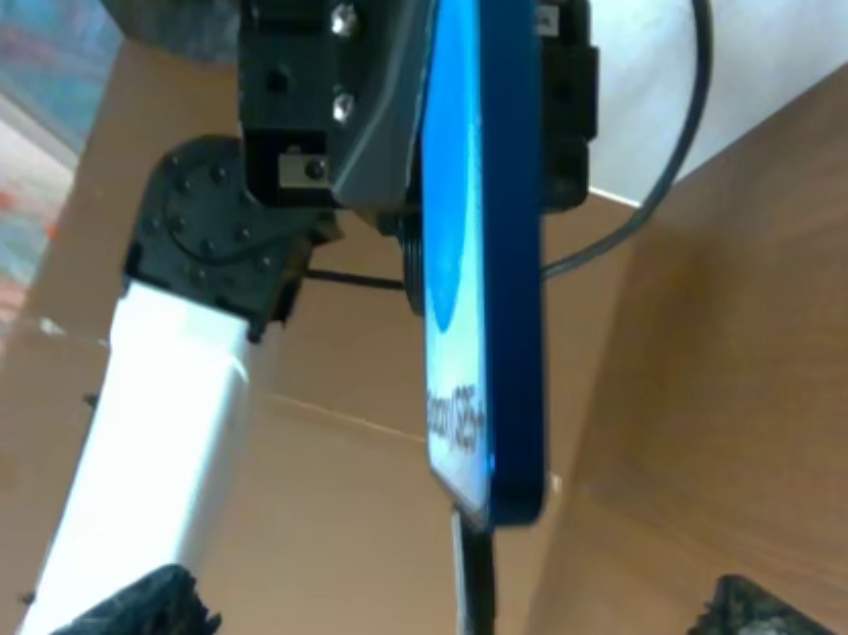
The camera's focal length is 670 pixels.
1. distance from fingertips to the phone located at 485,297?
Around 5 cm to the phone located at 485,297.
